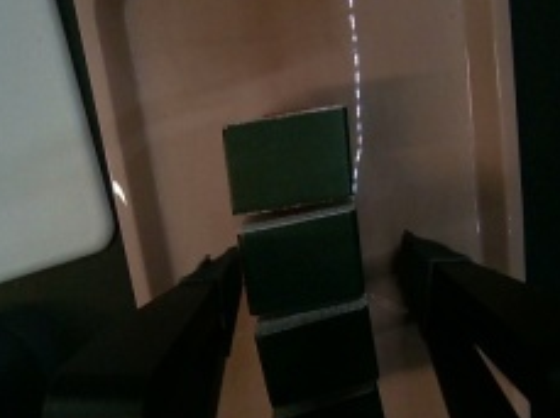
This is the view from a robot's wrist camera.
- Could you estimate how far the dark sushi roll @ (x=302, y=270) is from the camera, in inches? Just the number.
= 4.9
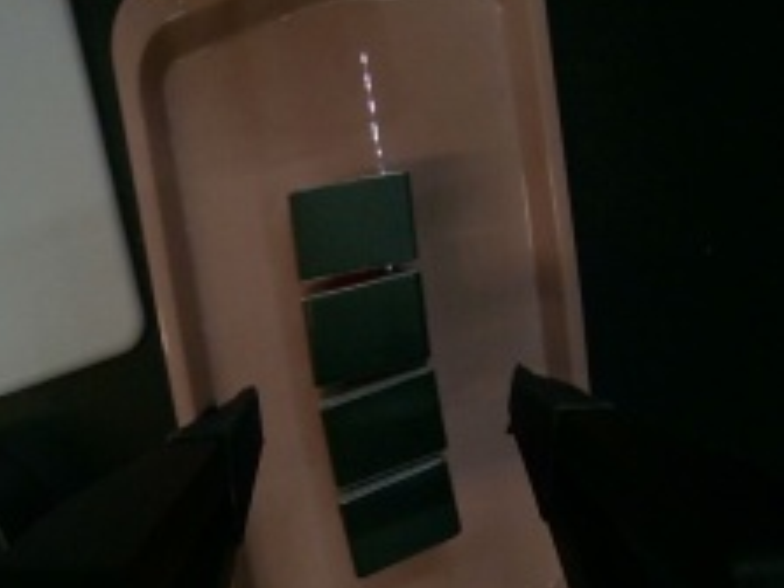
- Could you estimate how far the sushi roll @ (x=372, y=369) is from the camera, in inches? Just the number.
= 6.9
